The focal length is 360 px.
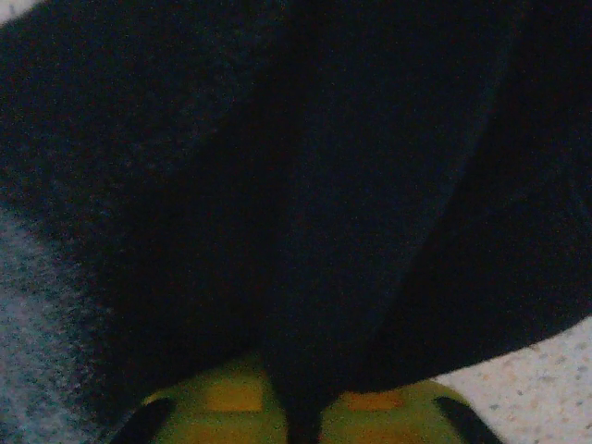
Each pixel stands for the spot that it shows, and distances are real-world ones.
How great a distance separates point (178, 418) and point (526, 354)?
8.2 cm

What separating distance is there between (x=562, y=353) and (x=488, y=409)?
2.4 centimetres

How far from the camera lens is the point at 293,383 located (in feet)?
0.242

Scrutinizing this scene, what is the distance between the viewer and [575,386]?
0.299 ft

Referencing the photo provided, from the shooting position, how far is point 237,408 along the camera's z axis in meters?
0.062

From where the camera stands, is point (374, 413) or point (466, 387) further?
point (466, 387)

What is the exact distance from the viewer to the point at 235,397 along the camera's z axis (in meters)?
0.067

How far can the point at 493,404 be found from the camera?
0.095m

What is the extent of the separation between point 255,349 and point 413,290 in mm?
38

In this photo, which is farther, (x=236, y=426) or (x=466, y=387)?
(x=466, y=387)

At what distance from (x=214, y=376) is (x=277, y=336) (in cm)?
1.5

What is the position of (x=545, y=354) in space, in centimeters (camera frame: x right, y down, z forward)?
(6.1, 3.2, 8.9)

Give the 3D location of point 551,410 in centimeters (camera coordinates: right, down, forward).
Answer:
(6.7, 4.8, 9.4)

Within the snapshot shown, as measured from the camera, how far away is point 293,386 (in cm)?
7.3

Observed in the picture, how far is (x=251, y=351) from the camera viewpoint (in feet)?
0.275

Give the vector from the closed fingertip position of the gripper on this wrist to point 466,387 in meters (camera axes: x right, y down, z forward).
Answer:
(0.043, 0.007, 0.000)

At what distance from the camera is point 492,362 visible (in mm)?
90

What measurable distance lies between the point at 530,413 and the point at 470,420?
5.5cm

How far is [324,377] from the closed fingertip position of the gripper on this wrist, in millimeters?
24

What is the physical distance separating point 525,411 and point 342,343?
0.061m

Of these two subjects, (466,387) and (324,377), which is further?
(466,387)

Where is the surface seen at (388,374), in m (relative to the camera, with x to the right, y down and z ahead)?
(0.018, 0.029, 0.071)

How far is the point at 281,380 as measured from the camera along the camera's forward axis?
7.0cm
